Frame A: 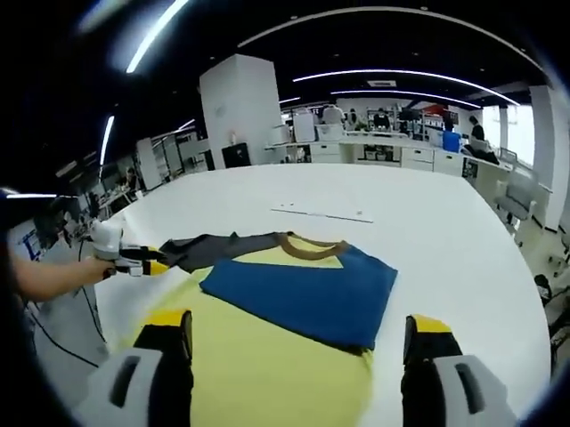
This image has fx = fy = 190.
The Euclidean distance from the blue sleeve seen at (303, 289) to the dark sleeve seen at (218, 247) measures 239 mm.
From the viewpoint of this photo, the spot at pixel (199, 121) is 2800 mm away.
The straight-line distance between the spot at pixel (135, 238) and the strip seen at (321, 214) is 702 mm.
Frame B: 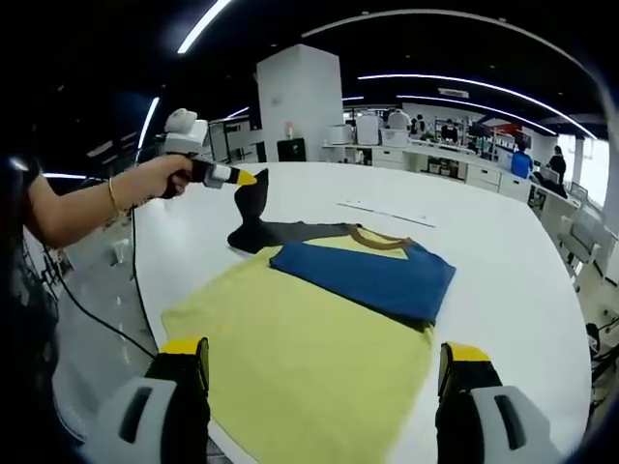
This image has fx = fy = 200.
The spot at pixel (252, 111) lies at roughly 2822 mm from the camera.
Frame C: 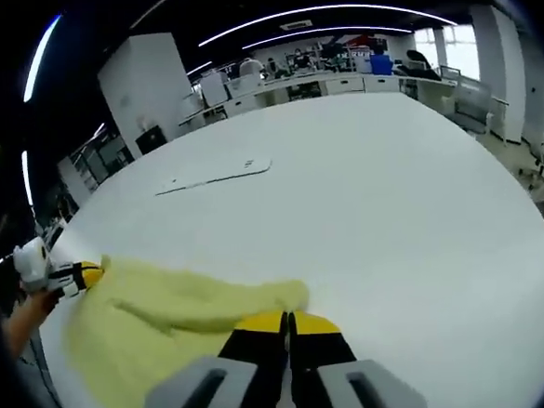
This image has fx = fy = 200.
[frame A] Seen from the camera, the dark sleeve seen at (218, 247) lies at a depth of 414 mm.
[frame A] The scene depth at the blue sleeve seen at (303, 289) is 279 mm.
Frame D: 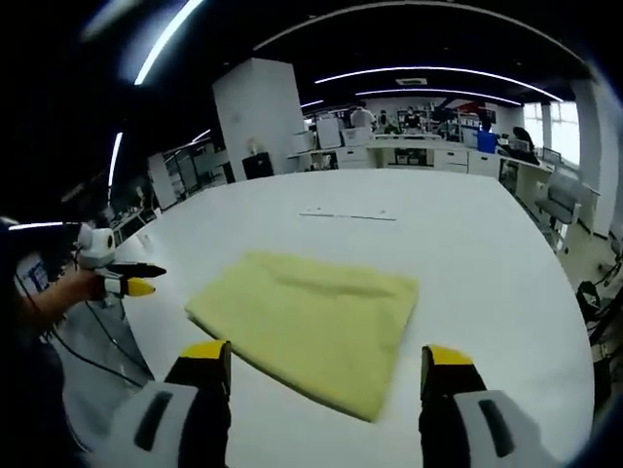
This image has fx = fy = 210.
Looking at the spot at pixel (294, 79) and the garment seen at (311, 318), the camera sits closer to the garment seen at (311, 318).
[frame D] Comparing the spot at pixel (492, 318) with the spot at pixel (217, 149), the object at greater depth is the spot at pixel (217, 149).
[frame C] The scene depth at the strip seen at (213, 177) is 367 mm.
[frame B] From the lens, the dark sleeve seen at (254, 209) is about 385 mm away.
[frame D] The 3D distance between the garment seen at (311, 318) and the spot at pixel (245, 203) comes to 773 mm.
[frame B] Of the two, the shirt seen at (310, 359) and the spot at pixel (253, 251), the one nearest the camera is the shirt seen at (310, 359).
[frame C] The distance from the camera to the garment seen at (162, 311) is 140 mm.
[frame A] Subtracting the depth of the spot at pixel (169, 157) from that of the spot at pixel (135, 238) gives -4534 mm.
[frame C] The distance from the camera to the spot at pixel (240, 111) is 2063 mm.
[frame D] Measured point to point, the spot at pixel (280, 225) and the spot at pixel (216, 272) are 236 mm apart.
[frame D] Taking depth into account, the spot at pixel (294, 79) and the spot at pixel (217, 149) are 1837 mm apart.
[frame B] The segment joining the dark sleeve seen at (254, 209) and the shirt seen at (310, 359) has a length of 294 mm.
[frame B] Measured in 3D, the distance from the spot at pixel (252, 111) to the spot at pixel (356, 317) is 3757 mm.
